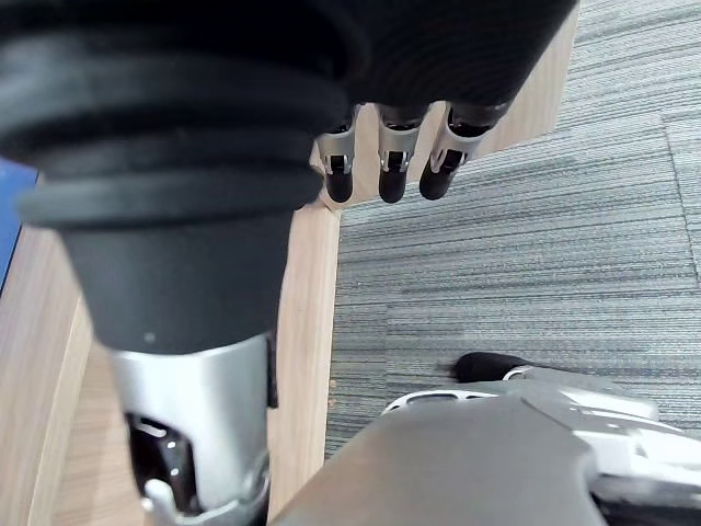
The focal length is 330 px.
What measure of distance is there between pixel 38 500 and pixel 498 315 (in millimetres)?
637

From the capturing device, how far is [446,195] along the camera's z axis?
69.7 centimetres

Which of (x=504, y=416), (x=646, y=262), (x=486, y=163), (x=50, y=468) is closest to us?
(x=504, y=416)

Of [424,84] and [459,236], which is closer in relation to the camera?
[424,84]

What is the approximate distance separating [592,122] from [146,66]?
81.1cm

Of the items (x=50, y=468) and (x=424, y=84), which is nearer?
(x=424, y=84)

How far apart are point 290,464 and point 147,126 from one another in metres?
0.67

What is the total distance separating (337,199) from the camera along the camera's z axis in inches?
7.35

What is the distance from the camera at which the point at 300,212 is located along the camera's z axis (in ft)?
2.48

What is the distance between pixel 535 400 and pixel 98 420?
35.2 centimetres

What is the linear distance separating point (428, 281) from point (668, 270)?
1.217 ft

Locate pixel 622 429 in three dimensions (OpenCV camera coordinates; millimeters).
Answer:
(71, 39, 82)

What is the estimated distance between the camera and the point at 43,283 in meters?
0.33

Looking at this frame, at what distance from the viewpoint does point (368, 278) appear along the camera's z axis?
0.71m

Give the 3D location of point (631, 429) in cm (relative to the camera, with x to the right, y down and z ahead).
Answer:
(7.3, 3.9, 8.1)

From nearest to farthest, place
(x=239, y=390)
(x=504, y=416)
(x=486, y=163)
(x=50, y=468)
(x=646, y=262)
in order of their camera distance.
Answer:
1. (x=239, y=390)
2. (x=504, y=416)
3. (x=50, y=468)
4. (x=646, y=262)
5. (x=486, y=163)

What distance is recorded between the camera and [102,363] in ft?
0.99

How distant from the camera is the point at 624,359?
49.5cm

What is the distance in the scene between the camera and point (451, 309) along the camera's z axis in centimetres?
62.4

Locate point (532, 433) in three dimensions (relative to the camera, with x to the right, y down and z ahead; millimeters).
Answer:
(44, 37, 76)

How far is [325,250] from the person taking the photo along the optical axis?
2.403 ft

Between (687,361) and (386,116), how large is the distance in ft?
2.03
